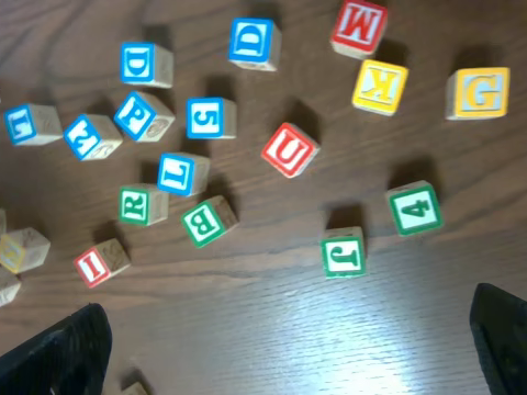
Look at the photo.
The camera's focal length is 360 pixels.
If rows were numbered upward starting from the bottom edge, which of the yellow block seen at [10, 254] or the yellow cube seen at [381, 82] would be in a lower-numbered row? The yellow block
Suppose the yellow block seen at [10, 254] slid a tiny bit left within the picture. Would its on-screen distance from the yellow cube seen at [381, 82] grow? Yes
Suppose the picture is shown in a mirror. Does the yellow block seen at [10, 254] then appear on the left? No
Swinging the camera left or right: which one points it more away from the yellow cube seen at [381, 82]? Left
